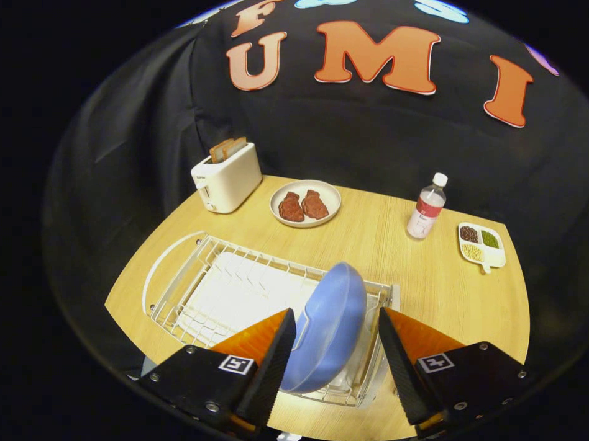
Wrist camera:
Input: Between the wooden table seen at column 429, row 289 and the white toaster seen at column 227, row 177, how far is it? (Unit: mm) Return JSON.
Output: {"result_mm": 552}
Input: Nearer to camera: the white toaster seen at column 227, row 177, or the spot at column 478, row 344? Return JSON.
Output: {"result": "spot at column 478, row 344"}
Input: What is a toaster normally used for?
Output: Toasting slices of bread
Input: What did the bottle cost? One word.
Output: Unknown
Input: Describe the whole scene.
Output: A light wooden table stands in front of a black curtain decorated with large colorful letters. On it are a white toaster holding bread, a plate with two brown pieces of food that look like meat, a bottle with a white cap, and a small divided dish. In front, a blue bowl-like object sits in a wire rack between the gripper's black and orange fingers.
Input: Tell me the distance from the viewpoint to the wooden table seen at column 429, row 289. (Unit: mm) Return JSON.
Output: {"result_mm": 306}
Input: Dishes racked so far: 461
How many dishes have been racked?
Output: 461 dishes
Input: Range to the spot at column 271, row 250? (Unit: mm) Return JSON.
Output: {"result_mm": 445}
